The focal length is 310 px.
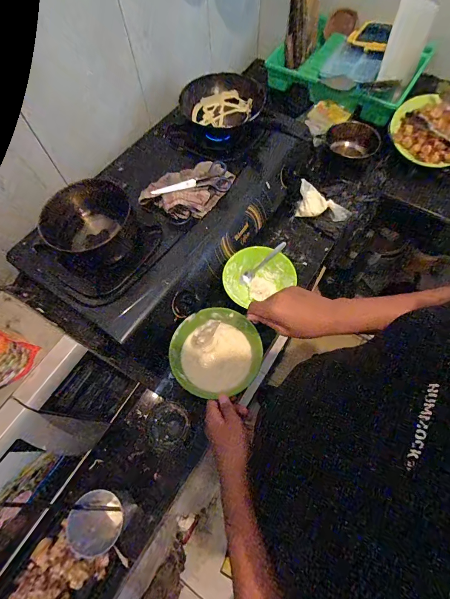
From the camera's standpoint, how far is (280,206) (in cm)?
77.3

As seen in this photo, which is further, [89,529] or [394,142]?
[394,142]

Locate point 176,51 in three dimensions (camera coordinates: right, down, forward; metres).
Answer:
(-0.141, -0.721, 0.888)

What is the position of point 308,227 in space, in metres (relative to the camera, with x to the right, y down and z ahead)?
(0.212, -0.182, 0.777)

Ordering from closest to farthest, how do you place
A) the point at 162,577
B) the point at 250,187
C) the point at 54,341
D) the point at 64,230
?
the point at 54,341, the point at 64,230, the point at 250,187, the point at 162,577

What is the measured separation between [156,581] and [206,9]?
1.799 meters

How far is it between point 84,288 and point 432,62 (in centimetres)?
129.8

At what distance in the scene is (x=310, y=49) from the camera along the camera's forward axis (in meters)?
1.089

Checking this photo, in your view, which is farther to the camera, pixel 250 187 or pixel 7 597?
pixel 250 187

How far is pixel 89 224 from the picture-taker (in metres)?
0.609

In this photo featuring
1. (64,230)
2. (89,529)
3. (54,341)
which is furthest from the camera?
(64,230)

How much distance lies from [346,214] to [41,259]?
698 millimetres

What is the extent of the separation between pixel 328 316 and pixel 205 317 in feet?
0.809

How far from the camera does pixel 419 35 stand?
906mm

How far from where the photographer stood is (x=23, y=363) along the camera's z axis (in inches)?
14.03

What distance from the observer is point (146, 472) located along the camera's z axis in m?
0.574

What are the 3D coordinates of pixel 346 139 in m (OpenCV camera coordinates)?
(0.349, -0.459, 0.880)

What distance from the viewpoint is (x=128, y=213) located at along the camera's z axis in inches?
25.29

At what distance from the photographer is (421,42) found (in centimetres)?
93.3

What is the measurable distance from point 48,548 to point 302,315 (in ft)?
1.804

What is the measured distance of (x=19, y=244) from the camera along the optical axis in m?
0.630

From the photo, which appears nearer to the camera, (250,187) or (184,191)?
(184,191)

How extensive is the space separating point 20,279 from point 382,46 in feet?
3.887
